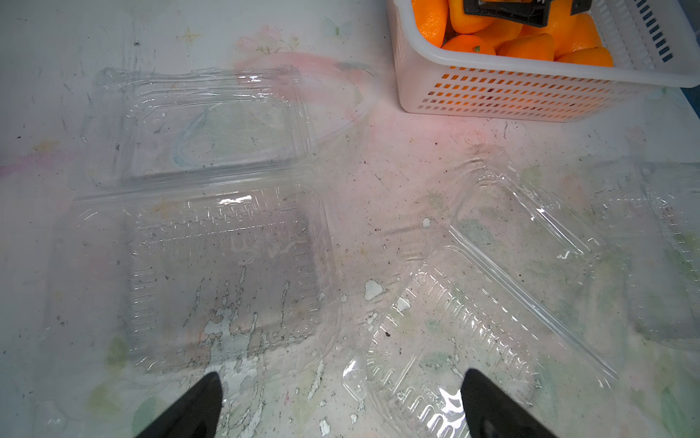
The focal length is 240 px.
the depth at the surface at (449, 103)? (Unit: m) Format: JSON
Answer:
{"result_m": 0.291}
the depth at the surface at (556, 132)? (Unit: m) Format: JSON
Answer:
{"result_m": 0.353}
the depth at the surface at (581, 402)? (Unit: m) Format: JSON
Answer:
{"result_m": 0.262}
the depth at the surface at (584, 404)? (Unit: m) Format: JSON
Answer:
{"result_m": 0.262}
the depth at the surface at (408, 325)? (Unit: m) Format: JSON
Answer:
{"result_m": 0.256}
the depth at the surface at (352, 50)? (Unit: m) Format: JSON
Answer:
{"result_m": 0.338}
